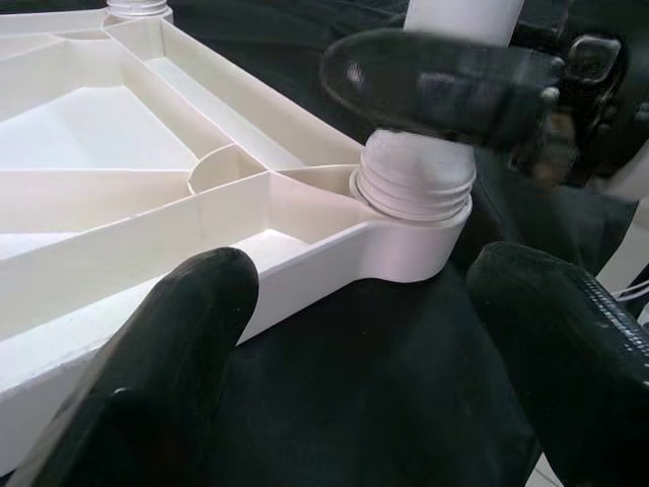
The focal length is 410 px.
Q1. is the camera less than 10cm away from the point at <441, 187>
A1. no

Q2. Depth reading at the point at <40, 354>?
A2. 12.8cm

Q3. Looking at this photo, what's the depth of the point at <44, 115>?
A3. 23.9cm

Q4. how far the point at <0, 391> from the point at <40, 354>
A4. 5.2cm

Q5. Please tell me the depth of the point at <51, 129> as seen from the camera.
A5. 22.8cm

